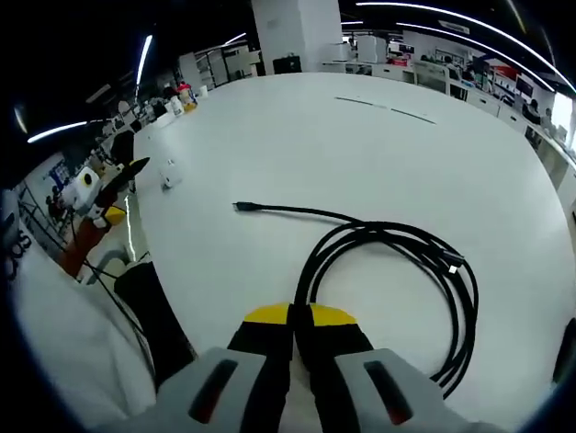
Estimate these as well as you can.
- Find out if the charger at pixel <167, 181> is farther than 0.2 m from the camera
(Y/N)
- Y
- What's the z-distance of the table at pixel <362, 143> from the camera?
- The table at pixel <362, 143> sits about 28.4 cm away.
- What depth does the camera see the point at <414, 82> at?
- The point at <414, 82> sits about 138.2 cm away.
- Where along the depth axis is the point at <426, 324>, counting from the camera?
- The point at <426, 324> sits about 10.3 cm away.
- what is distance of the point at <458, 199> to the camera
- Approximately 17.4 cm.
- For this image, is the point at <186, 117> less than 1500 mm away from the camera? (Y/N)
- Y
